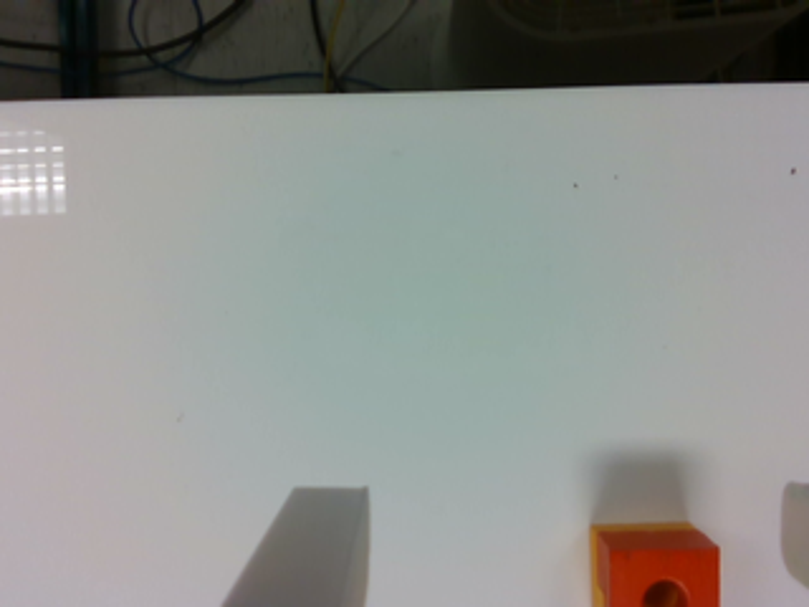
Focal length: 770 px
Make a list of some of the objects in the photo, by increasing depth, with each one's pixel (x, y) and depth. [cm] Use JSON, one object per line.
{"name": "orange block", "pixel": [648, 565], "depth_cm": 28.1}
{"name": "black cable", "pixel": [213, 24], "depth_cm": 122.1}

